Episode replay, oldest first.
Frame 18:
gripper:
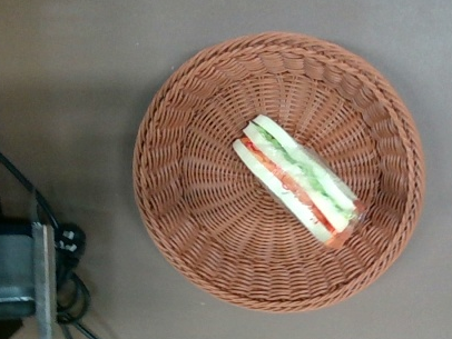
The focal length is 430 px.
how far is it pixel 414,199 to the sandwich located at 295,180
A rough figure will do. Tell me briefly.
Roughly 5 inches in a straight line.
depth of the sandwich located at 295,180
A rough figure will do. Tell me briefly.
That's 15 inches.
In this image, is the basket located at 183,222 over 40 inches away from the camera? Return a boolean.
False
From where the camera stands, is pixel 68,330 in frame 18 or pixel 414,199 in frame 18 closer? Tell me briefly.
Pixel 414,199 in frame 18 is closer to the camera.
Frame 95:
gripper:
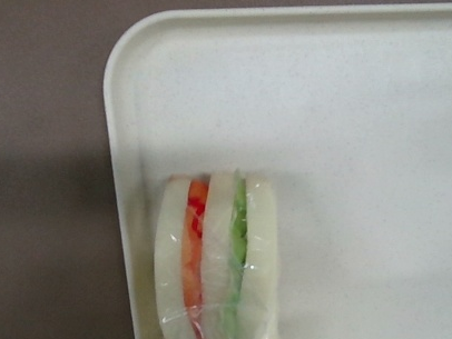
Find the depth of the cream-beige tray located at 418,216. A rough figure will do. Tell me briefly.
8 inches from the camera.
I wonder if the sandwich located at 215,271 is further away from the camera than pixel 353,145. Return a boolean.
False
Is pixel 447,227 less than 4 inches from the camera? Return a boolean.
False
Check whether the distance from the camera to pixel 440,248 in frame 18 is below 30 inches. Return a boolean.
True
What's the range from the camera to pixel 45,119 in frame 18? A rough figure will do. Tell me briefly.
Its depth is about 20 inches.
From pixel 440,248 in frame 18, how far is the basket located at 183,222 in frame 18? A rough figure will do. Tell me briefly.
~12 inches
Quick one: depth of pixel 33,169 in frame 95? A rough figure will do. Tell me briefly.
Around 8 inches.
